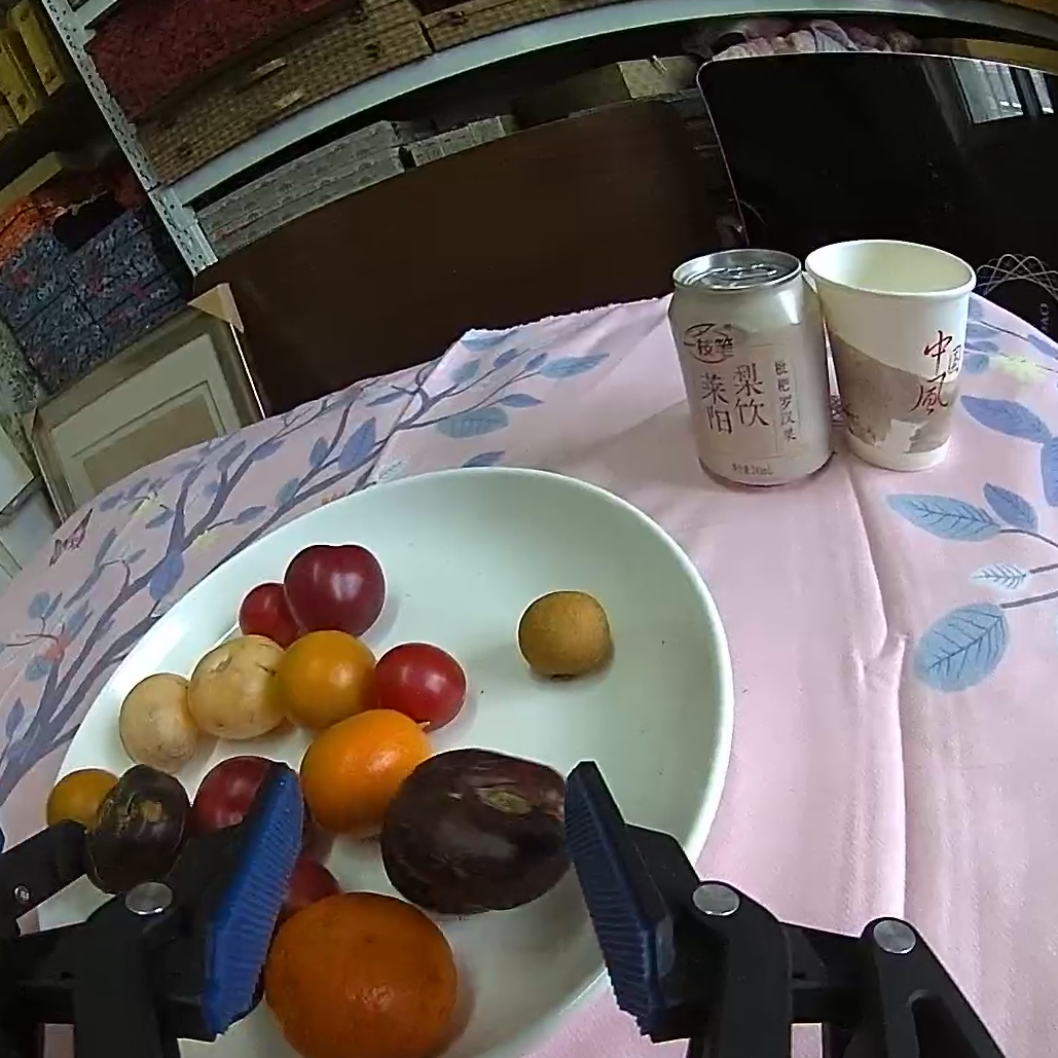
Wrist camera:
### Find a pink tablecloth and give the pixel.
<896, 637>

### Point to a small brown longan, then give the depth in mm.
<563, 632>, 194 mm

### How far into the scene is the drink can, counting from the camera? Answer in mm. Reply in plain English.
204 mm, roughly.

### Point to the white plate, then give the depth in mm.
<597, 555>, 219 mm

